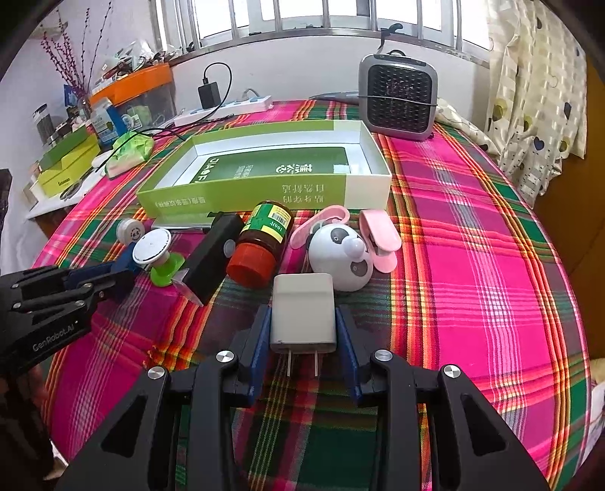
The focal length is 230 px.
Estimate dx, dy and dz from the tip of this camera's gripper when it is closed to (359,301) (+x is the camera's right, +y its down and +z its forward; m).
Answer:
(0.035, -0.007, 0.008)

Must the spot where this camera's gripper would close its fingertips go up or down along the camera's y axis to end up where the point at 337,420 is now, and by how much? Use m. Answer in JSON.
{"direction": "down", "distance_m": 0.046}

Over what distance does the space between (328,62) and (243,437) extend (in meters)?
0.777

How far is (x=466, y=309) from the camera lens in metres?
0.123

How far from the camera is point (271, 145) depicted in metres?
0.290

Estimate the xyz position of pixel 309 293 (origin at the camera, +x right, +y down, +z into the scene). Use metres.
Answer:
(0.004, 0.021, 0.120)

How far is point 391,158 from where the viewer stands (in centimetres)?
25.4

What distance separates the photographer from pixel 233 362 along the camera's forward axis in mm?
72

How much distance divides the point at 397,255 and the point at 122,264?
0.723 feet

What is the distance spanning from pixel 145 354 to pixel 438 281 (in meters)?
0.205

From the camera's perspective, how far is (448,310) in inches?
4.93

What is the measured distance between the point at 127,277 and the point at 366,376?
18.0 cm

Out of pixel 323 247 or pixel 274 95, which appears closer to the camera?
pixel 323 247

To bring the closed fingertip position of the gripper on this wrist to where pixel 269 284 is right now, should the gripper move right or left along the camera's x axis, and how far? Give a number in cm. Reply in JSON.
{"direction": "left", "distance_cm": 2.2}

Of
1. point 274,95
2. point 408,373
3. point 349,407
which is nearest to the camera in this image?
point 408,373

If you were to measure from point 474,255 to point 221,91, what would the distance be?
799 millimetres

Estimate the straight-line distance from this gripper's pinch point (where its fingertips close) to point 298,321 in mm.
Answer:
18

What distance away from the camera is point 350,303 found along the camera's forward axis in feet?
0.451

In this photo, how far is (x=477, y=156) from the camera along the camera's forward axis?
0.904ft

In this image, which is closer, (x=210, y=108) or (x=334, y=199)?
(x=334, y=199)

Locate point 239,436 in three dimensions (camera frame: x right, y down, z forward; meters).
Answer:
(-0.031, 0.094, 0.089)

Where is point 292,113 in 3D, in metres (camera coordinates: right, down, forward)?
(-0.017, -0.292, 0.420)

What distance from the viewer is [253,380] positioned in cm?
6.9

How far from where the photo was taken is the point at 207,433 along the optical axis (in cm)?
4.2

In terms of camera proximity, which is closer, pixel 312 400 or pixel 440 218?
pixel 312 400

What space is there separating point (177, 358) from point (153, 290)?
6.4cm

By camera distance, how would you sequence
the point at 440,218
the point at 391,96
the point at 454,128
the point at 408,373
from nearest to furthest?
the point at 408,373 < the point at 440,218 < the point at 391,96 < the point at 454,128
